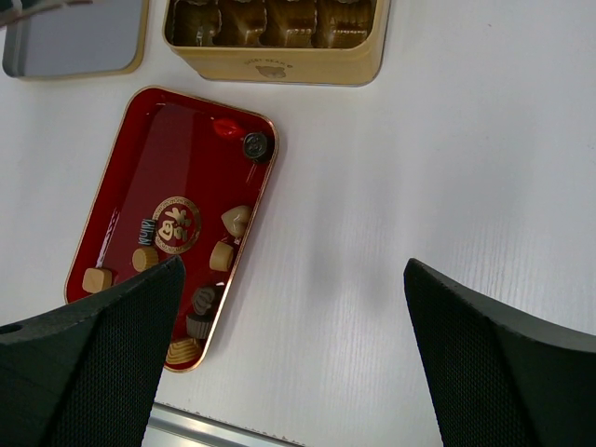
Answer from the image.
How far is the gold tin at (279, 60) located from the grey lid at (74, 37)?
It's about 0.275 m.

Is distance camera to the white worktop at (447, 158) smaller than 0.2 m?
No.

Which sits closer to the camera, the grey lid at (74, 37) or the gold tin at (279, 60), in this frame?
the gold tin

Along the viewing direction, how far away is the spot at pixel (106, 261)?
The camera is 0.374 m from the spot at pixel (106, 261).

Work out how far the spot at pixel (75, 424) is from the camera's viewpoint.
I'd say 0.080 m.

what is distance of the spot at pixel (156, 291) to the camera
0.123 m, roughly.

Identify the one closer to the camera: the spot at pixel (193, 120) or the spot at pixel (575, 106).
It looks like the spot at pixel (575, 106) is nearer.

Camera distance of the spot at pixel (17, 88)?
About 0.430 m.

